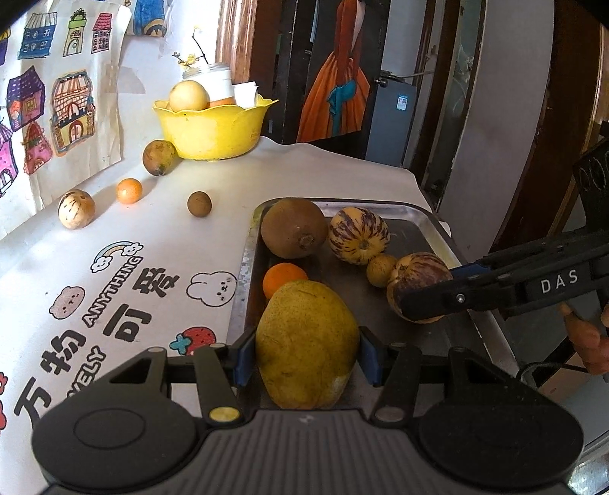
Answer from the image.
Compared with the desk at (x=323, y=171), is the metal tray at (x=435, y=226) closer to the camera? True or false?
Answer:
true
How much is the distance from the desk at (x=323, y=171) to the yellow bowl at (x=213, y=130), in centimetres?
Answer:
Straight line: 18.5 centimetres.
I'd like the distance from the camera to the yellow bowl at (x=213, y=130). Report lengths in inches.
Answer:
It's about 14.3 inches away.
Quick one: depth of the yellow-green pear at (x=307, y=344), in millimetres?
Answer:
Roughly 118 millimetres.
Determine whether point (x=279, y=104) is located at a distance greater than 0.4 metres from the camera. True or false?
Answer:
true
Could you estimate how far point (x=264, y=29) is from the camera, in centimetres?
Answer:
44.9 centimetres from the camera.
